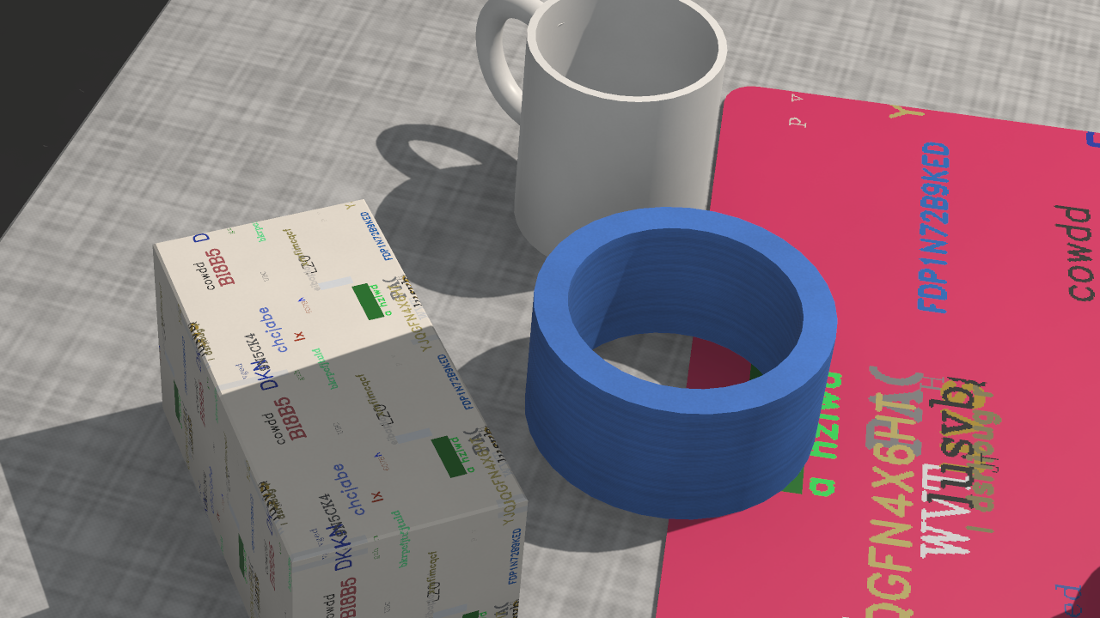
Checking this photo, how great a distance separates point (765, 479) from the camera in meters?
0.75

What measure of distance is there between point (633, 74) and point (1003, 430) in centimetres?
18.9

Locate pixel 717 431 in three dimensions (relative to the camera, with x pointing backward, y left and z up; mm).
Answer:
(-727, -52, -38)

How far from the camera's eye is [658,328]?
2.676ft

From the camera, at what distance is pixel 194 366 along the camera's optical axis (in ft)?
2.32

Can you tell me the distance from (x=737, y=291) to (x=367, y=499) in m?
0.19

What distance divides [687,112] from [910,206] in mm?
120

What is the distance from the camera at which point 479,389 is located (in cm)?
79.5

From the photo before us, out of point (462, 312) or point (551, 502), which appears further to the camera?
point (462, 312)

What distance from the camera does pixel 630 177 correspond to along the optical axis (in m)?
0.81

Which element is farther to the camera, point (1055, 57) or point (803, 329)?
point (1055, 57)

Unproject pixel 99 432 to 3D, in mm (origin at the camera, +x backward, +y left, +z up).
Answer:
(-768, 147, -40)

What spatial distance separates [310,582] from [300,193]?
0.25 m

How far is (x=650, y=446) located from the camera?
28.85 inches

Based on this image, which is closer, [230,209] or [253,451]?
[253,451]

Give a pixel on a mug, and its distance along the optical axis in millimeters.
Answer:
(596, 131), 799 millimeters

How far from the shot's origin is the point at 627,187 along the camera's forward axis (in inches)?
32.03

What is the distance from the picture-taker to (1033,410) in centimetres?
80.1

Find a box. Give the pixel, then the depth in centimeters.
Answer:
[332,426], 67.5 centimeters
